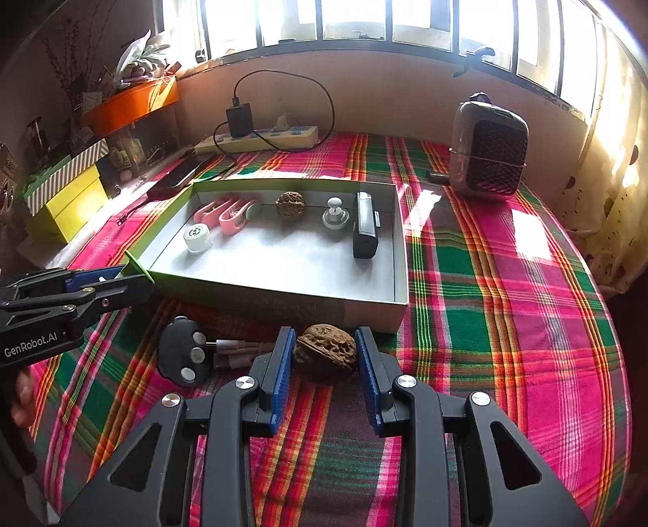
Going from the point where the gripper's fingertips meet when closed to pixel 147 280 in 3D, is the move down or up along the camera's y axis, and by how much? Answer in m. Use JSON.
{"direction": "up", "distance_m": 0.031}

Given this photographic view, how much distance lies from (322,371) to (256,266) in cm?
13.0

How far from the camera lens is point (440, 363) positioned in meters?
0.145

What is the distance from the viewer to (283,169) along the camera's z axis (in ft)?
1.128

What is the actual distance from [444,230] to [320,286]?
14.7cm

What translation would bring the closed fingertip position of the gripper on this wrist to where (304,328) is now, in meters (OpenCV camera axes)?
(-0.014, 0.003, 0.040)

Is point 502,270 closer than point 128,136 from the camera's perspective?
Yes

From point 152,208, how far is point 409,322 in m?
0.370

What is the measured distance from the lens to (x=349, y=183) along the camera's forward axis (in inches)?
9.42

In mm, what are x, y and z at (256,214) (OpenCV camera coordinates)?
(-73, -63, 263)

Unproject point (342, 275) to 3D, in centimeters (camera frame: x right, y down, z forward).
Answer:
(1.6, 0.3, 20.0)

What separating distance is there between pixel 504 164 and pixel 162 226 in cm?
41.4

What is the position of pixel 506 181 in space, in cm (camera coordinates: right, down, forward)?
(24.7, -12.1, 25.0)

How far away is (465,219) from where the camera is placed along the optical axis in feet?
0.831

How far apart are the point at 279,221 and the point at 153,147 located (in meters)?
0.485

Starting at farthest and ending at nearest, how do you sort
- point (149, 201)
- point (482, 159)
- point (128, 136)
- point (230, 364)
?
point (128, 136) → point (149, 201) → point (482, 159) → point (230, 364)

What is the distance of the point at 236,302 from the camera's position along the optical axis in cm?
16.5

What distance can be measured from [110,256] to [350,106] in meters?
0.515

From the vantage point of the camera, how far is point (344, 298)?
141 millimetres

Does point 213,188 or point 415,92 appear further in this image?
point 415,92

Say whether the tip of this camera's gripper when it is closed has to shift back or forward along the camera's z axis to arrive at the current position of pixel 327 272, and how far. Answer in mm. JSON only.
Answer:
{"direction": "forward", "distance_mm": 74}

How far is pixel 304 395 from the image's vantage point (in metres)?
0.138

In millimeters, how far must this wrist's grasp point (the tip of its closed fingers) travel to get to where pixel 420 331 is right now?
76

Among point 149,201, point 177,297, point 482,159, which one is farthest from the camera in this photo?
point 149,201

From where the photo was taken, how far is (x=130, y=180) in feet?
1.400

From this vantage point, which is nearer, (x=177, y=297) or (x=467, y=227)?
(x=177, y=297)

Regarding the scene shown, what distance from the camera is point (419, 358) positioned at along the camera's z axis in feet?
0.482
